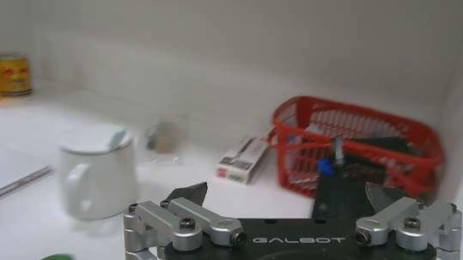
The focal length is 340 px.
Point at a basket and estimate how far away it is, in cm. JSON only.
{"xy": [306, 122], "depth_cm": 63.3}
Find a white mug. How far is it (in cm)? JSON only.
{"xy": [98, 180], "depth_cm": 39.7}
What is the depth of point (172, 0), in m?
0.688
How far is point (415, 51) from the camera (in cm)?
56.3
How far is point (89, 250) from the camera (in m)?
0.370
